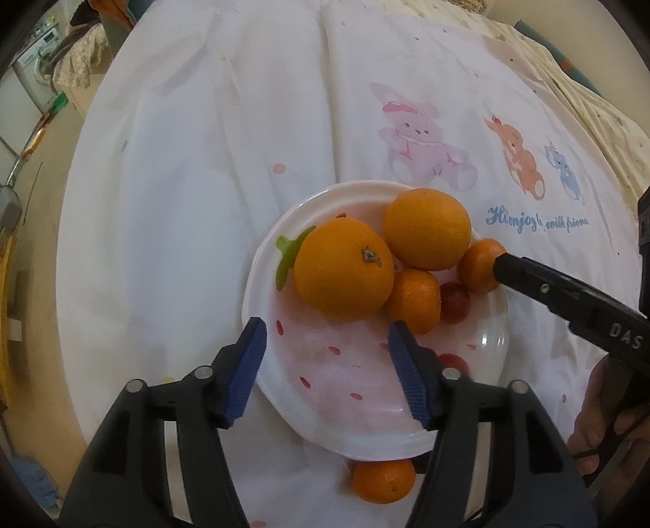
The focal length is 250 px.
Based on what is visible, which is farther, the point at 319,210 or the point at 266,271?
the point at 319,210

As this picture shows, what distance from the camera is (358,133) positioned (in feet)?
0.701

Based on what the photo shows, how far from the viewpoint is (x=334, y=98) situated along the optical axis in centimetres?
22.2

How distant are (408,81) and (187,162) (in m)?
0.292

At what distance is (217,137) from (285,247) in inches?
4.79

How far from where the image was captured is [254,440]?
0.121 m

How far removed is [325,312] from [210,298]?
7.2 cm

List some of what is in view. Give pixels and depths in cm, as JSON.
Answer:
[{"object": "white strawberry-print plate", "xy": [325, 389], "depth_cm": 14.7}]

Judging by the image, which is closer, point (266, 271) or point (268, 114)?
point (266, 271)

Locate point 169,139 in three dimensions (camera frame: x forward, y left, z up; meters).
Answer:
(0.161, 0.131, 0.101)

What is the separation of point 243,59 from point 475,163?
0.980 ft

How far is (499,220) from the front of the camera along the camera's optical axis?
207mm

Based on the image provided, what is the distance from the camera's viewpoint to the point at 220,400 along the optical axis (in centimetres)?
6.6

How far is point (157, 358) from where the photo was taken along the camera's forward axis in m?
0.119

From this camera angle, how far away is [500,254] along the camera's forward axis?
0.150 m

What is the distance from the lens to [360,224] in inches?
5.64

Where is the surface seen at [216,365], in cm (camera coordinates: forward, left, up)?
(8.0, 4.0, -3.8)

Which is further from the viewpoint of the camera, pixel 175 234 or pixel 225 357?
pixel 175 234
